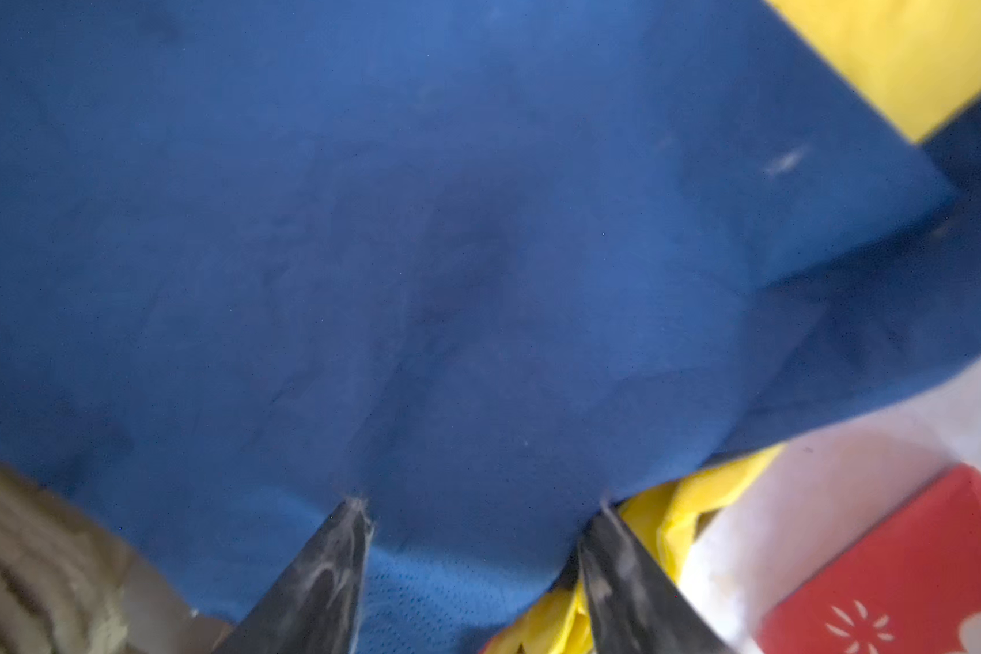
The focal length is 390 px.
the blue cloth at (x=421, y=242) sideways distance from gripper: Left: 1.0 centimeters
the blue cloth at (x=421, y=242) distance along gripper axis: 2.6 centimeters
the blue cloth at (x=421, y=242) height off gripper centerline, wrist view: Up: 5.9 centimeters
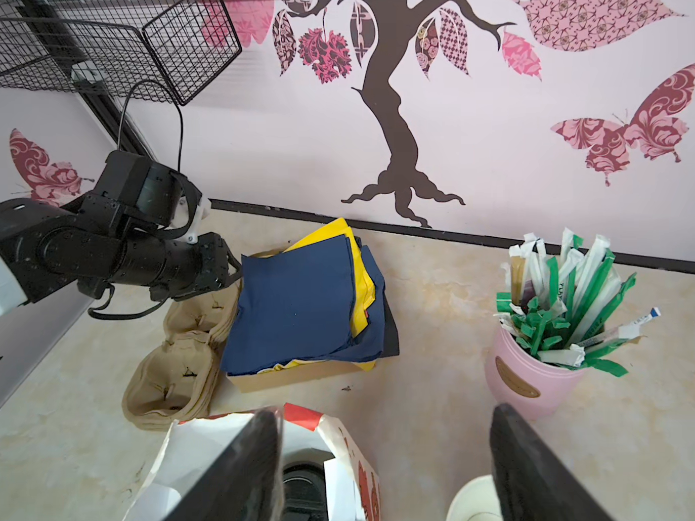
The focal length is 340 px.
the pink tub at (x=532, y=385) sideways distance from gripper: Right: 17.2 centimeters
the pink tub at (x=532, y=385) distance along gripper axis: 20.2 centimeters
